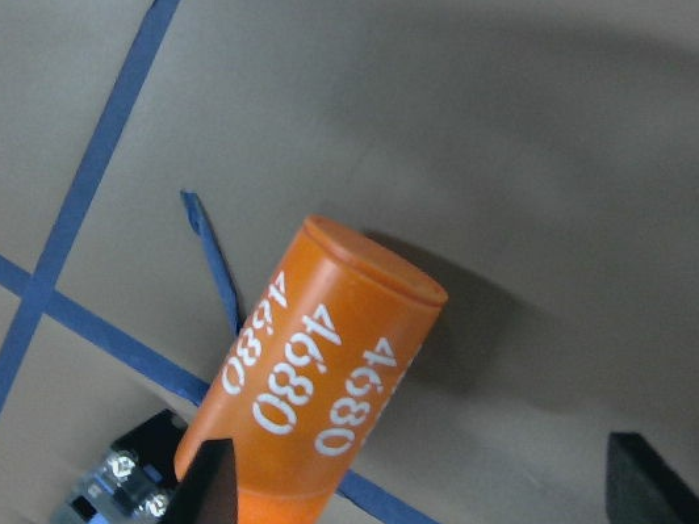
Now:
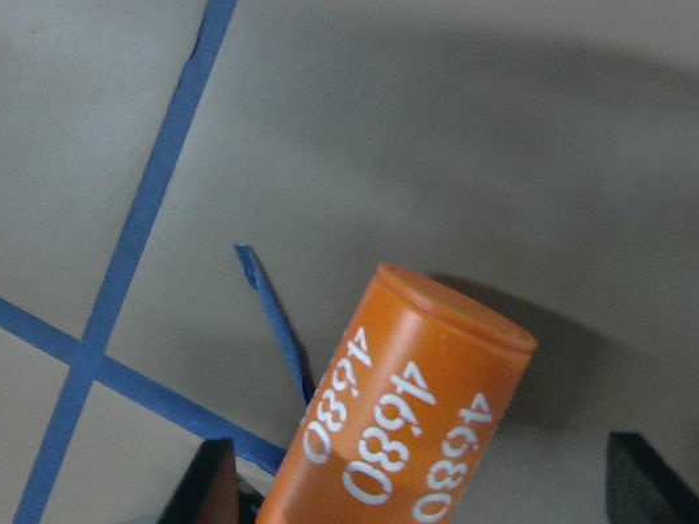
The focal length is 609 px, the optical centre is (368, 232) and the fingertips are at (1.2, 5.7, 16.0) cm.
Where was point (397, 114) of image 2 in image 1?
[345, 75]
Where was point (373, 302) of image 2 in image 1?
[296, 250]
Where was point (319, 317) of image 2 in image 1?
[257, 264]
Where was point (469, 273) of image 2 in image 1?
[399, 232]
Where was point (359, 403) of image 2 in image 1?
[272, 340]
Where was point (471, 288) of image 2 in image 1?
[398, 246]
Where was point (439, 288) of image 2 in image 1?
[364, 242]
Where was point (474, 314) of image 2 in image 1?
[388, 265]
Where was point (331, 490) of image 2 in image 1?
[242, 419]
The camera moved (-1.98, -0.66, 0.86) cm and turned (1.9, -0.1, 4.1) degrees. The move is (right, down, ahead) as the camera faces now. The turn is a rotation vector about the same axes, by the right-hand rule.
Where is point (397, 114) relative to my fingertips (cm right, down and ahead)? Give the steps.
In image 1: (345, 75)
Lens distortion: small
Without the rotation = (345, 75) rotated by (-1.9, 0.1, -4.1) degrees = (336, 98)
Parallax in x = 336 − 397 = -61 px
Pixels from centre = 336 − 368 = -32 px
Depth = (focal length × move right − pixels from centre × move ahead) / parallax = (609 × (-1.98) − (-32) × 0.86) / (-61) = (-1205.82 − (-27.52)) / (-61) = -1178.3 / (-61) = 19.3 cm
Right of the camera = (x − centre x) × depth / focal length = (397 − 368) × 19.3 / 609 = 0.9 cm
Down from the camera = (y − centre y) × depth / focal length = (114 − 232) × 19.3 / 609 = -3.7 cm
Offset = (right, down, depth) − fingertips = (0.9, -3.7, 19.3) − (1.2, 5.7, 16.0) = (-0.3, -9.4, 3.3) cm
Is that point where the fingertips would close? no
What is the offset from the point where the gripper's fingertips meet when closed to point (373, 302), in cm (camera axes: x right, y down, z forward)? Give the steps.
In image 1: (296, 250)
Lens distortion: small
Without the rotation = (296, 250) rotated by (-1.9, 0.1, -4.1) degrees = (299, 275)
Parallax in x = 299 − 373 = -74 px
Pixels from centre = 299 − 368 = -69 px
Depth = (focal length × move right − pixels from centre × move ahead) / parallax = (609 × (-1.98) − (-69) × 0.86) / (-74) = (-1205.82 − (-59.34)) / (-74) = -1146.48 / (-74) = 15.5 cm
Right of the camera = (x − centre x) × depth / focal length = (373 − 368) × 15.5 / 609 = 0.1 cm
Down from the camera = (y − centre y) × depth / focal length = (302 − 232) × 15.5 / 609 = 1.8 cm
Offset = (right, down, depth) − fingertips = (0.1, 1.8, 15.5) − (1.2, 5.7, 16.0) = (-1.1, -3.9, -0.5) cm
Is that point where the fingertips would close? no
